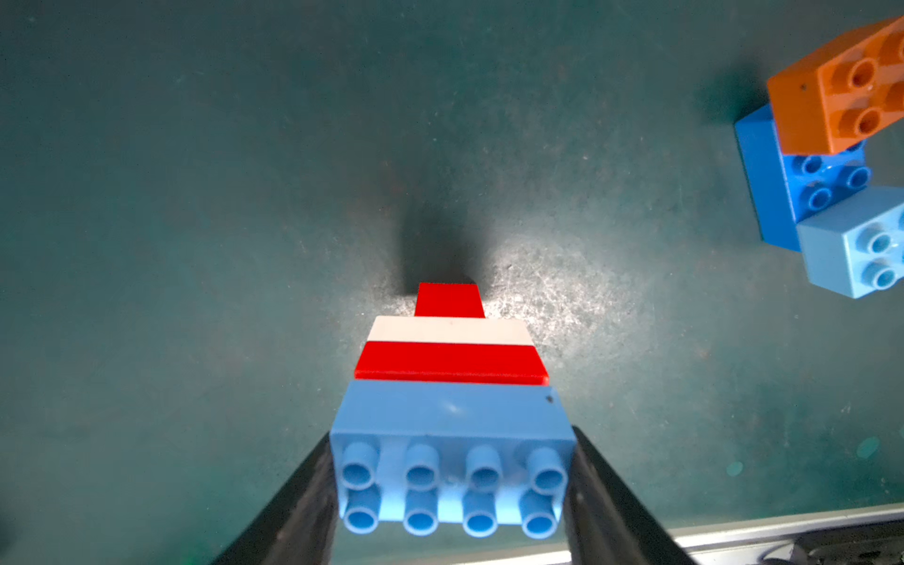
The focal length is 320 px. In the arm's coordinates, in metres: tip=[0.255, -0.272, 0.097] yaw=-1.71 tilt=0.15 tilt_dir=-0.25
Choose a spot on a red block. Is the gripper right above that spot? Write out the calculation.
Red block: pixel (449, 362)
Spot straight below the gripper: (448, 454)
Gap right in the picture ≈ 0.000 m
Gap up in the picture ≈ 0.026 m
Picture right, in the arm's axes = (cos(yaw), sin(yaw)) = (cos(-1.71), sin(-1.71)) = (-0.139, -0.990)
Picture up, in the arm's axes = (-sin(yaw), cos(yaw)) = (0.990, -0.139)
Move = gap right × picture right + gap up × picture up = 0.000 × (-0.139, -0.990) + 0.026 × (0.990, -0.139) = (0.026, -0.004) m
New position = tip + move = (0.255, -0.272) + (0.026, -0.004) = (0.281, -0.276) m
Distance to move = √(0.026² + (-0.004)²) = 0.026 m
Lined up (within 0.02 m)? 0.026 ≥ 0.02, so no
